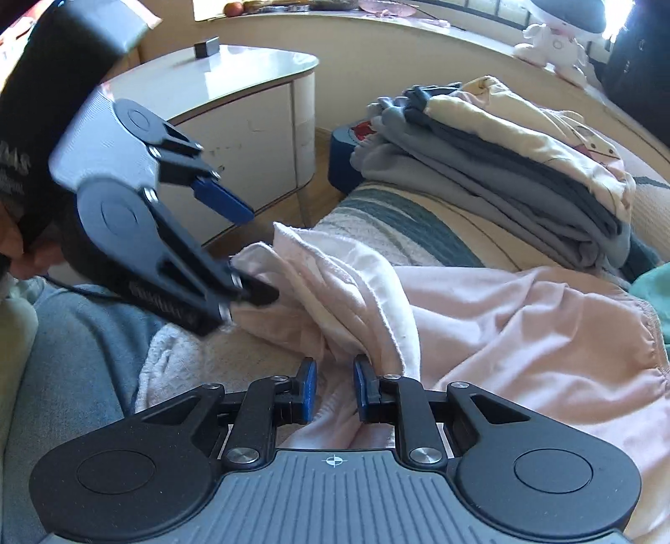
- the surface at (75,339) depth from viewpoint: 16 cm
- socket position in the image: Can't see any socket
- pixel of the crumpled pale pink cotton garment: (523,334)
